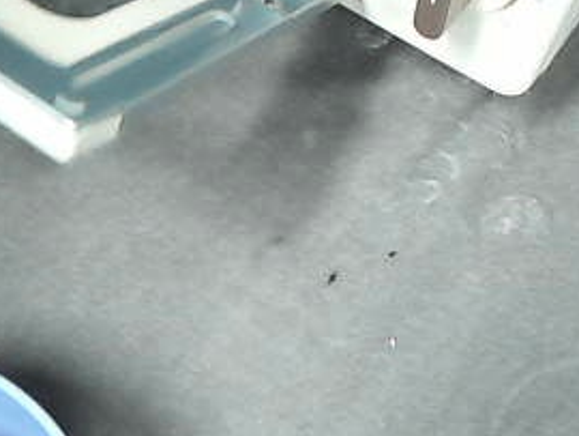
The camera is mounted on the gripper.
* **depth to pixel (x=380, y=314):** 325 mm
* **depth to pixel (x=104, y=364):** 314 mm
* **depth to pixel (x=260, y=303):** 325 mm
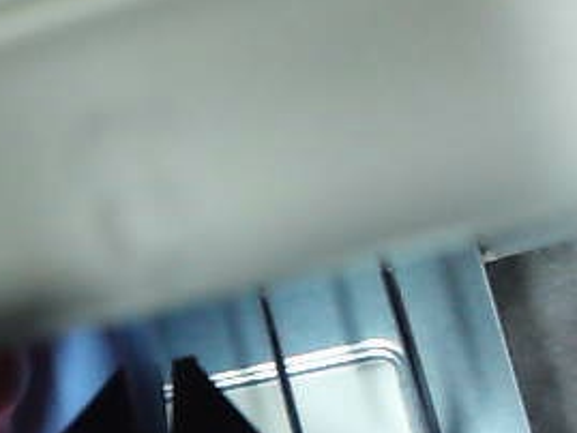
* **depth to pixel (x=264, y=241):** 83 mm
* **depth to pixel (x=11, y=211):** 80 mm
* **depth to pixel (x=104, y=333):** 125 mm
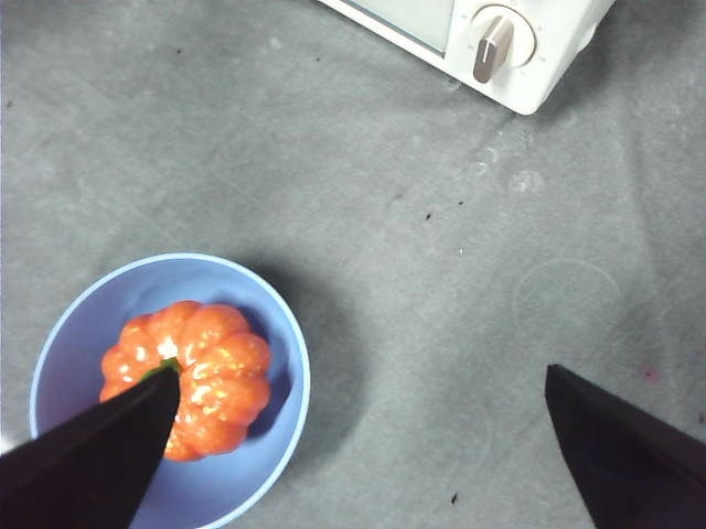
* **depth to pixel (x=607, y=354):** 288 mm
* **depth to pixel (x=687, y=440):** 84 mm
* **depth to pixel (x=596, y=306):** 296 mm
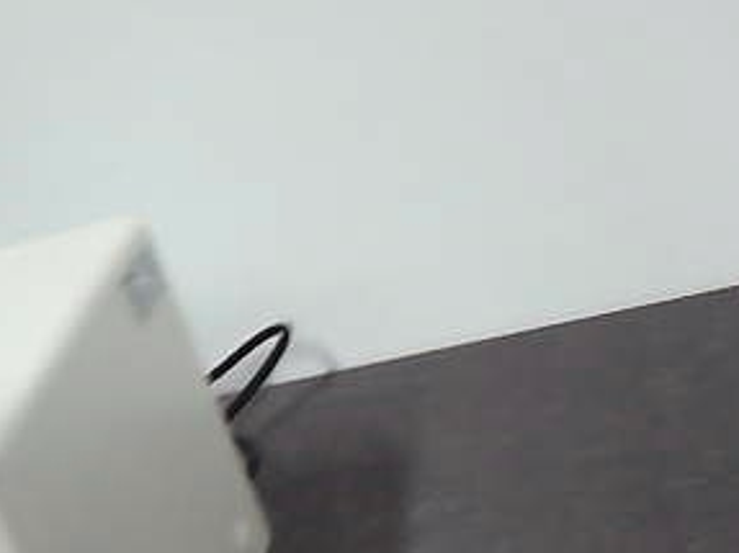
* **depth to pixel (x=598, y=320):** 728 mm
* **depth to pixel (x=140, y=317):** 459 mm
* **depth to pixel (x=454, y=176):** 701 mm
